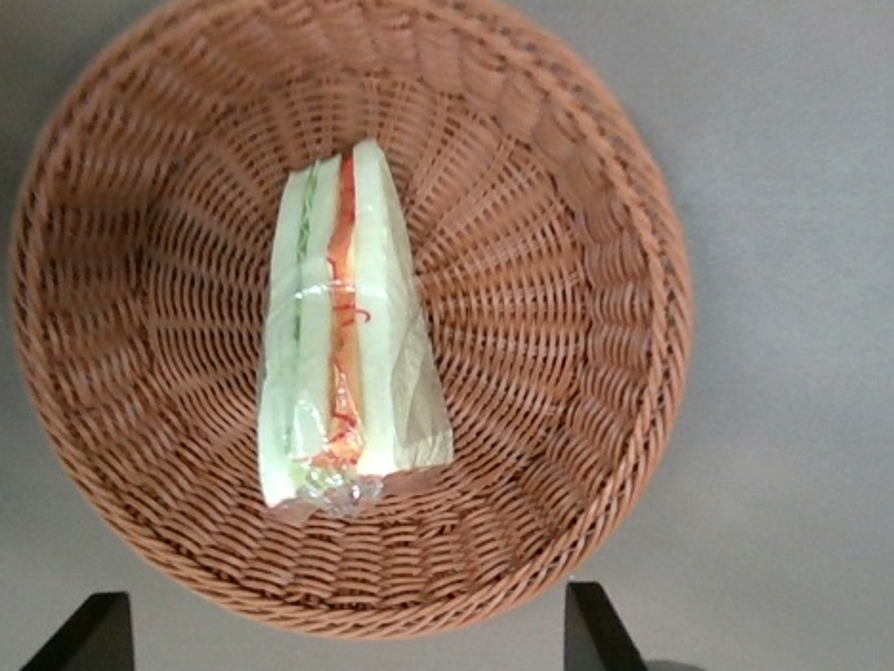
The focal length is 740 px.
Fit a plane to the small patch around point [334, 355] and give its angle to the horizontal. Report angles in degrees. 43
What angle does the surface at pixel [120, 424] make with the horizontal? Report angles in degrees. 57
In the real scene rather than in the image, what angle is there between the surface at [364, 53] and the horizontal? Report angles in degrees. 60
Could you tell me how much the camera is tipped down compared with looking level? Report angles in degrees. 75
